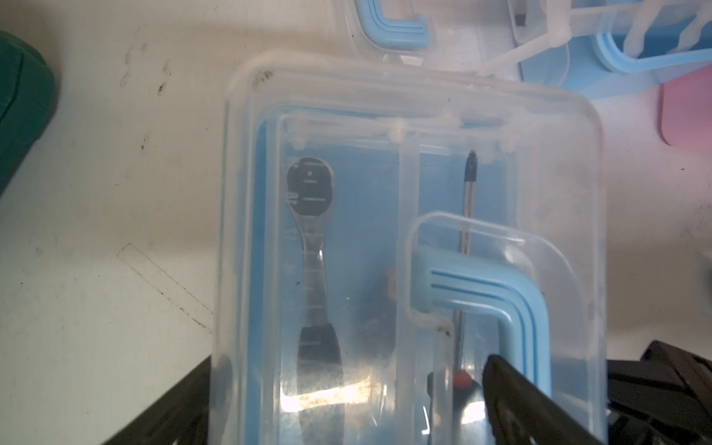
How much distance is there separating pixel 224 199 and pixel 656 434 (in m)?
0.309

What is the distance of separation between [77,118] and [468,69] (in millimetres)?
315

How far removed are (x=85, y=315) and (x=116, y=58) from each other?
177mm

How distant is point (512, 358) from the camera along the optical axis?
9.8 centimetres

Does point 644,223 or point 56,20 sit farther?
point 644,223

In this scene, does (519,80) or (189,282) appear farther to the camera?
(519,80)

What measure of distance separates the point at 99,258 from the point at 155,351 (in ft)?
0.245

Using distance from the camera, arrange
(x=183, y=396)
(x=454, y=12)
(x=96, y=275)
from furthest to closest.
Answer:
(x=454, y=12)
(x=96, y=275)
(x=183, y=396)

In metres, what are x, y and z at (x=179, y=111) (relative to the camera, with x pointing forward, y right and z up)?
(0.196, -0.135, 0.079)

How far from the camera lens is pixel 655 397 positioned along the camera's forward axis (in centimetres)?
14.6

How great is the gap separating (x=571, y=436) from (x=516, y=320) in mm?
41

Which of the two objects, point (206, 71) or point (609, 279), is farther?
point (609, 279)

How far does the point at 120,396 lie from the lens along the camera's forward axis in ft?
0.592

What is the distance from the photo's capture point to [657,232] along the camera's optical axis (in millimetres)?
265

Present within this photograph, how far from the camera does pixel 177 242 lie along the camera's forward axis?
0.191 meters

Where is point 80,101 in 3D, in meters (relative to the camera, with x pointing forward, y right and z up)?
(0.186, -0.200, 0.083)

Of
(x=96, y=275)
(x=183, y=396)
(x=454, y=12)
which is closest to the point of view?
(x=183, y=396)

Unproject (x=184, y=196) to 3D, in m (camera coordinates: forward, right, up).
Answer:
(0.194, -0.129, 0.018)

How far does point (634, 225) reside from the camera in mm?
260

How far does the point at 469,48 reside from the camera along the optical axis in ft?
0.774

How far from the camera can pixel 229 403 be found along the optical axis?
0.314 feet

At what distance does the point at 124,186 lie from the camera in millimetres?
188

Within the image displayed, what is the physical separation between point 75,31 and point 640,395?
438 millimetres
